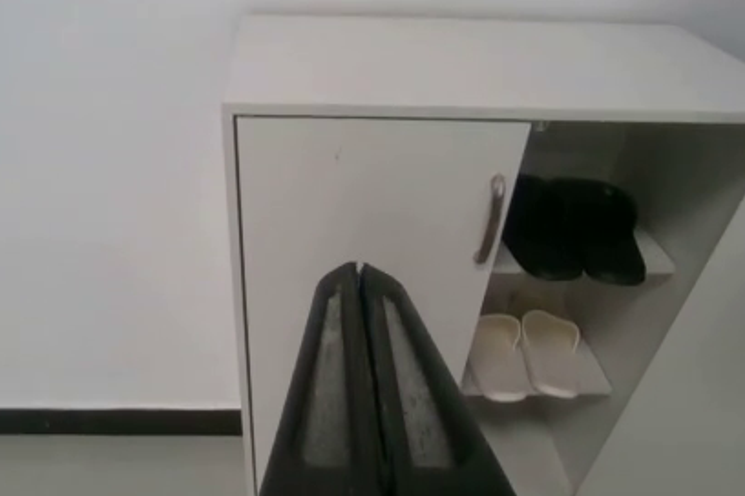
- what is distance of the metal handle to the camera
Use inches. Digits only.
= 21.6
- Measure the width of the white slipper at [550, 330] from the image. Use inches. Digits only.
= 3.0
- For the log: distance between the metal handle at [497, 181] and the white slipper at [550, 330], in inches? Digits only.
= 17.6
